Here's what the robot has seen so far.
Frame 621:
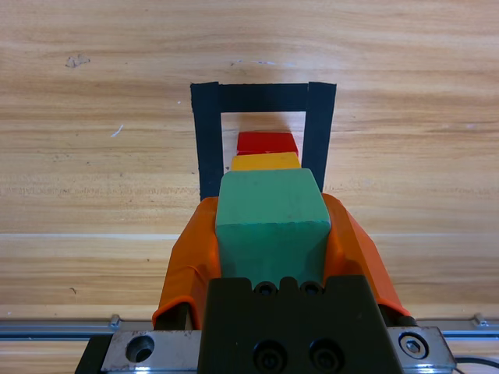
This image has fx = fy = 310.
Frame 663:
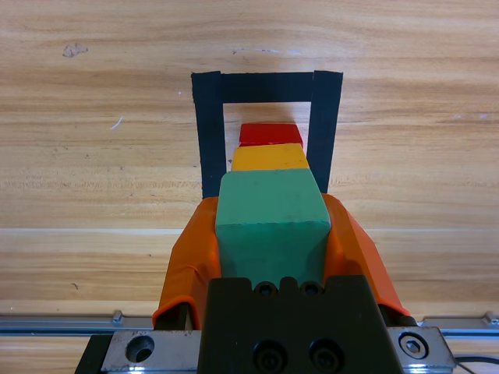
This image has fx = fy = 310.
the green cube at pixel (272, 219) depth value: 109 mm.
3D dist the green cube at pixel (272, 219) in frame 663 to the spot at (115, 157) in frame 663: 175 mm.
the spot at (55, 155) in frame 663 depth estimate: 238 mm.
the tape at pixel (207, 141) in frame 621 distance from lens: 235 mm.
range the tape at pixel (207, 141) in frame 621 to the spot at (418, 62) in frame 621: 158 mm.
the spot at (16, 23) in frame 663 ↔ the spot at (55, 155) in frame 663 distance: 91 mm.
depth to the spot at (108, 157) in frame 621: 241 mm.
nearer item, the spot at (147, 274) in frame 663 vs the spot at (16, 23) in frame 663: The spot at (16, 23) in frame 663.
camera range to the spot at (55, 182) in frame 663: 250 mm.
